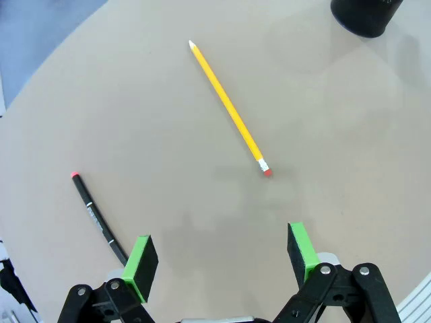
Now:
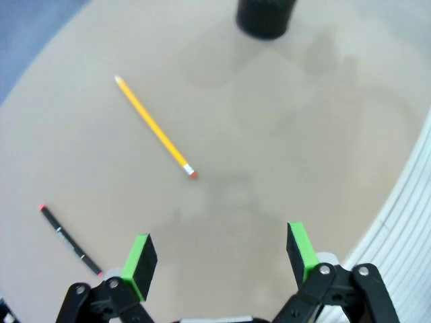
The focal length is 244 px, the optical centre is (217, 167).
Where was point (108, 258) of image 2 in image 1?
hidden
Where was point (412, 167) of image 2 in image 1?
out of view
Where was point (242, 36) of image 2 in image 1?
[338, 27]
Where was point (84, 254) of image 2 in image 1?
[113, 239]
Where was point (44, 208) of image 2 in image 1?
[76, 177]
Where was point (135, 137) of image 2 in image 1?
[204, 114]
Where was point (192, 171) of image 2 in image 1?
[266, 167]
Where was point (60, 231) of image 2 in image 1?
[90, 206]
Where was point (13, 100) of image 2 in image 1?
[63, 52]
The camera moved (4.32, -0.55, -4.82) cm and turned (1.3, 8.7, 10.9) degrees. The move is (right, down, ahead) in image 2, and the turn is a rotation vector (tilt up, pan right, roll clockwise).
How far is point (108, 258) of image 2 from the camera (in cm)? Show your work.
Match in image 1: hidden, so can't triangulate
Depth: about 29.2 cm
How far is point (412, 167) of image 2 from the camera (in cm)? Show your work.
Match in image 1: out of view, so can't triangulate
Depth: about 29.7 cm
